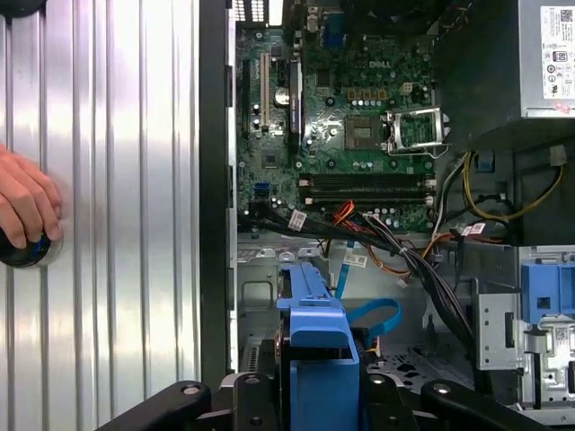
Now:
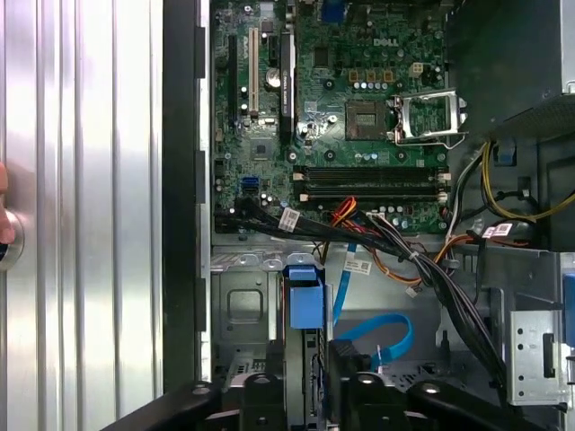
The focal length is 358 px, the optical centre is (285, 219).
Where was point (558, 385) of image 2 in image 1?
[516, 354]
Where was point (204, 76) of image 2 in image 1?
[231, 106]
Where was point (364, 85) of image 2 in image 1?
[361, 102]
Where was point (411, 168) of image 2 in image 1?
[402, 175]
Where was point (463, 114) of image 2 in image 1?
[446, 128]
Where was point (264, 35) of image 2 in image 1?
[274, 59]
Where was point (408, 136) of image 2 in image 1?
[399, 147]
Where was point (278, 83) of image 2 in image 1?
[286, 102]
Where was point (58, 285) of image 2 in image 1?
[92, 277]
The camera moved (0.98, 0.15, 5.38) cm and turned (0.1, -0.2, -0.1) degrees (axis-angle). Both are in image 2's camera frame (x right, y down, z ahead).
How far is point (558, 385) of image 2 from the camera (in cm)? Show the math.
In image 1: (516, 354)
Lens distortion: small
Without the rotation = (516, 354) rotated by (-0.1, 0.2, 0.1) degrees = (518, 355)
Shift in x = 518 − 558 = -40 px
Pixels from centre = 518 − 285 = 233 px
Depth = (focal length × move right − pixels from centre × move ahead) ÷ shift = (358 × 0.98 − 233 × 5.38) ÷ (-40) = (350.84 − 1253.54) ÷ (-40) = -902.7 ÷ (-40) = 22.6 cm
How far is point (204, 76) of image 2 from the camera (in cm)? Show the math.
In image 1: (231, 106)
Lens distortion: small
Without the rotation = (231, 106) rotated by (-0.1, 0.2, 0.1) degrees = (233, 107)
Shift in y = 107 − 76 = 31 px
Pixels from centre = 107 − 219 = -112 px
Depth = (focal length × move down − pixels from centre × move ahead) ÷ shift = (358 × 0.15 − (-112) × 5.38) ÷ 31 = (53.7 − (-602.56)) ÷ 31 = 656.26 ÷ 31 = 21.2 cm
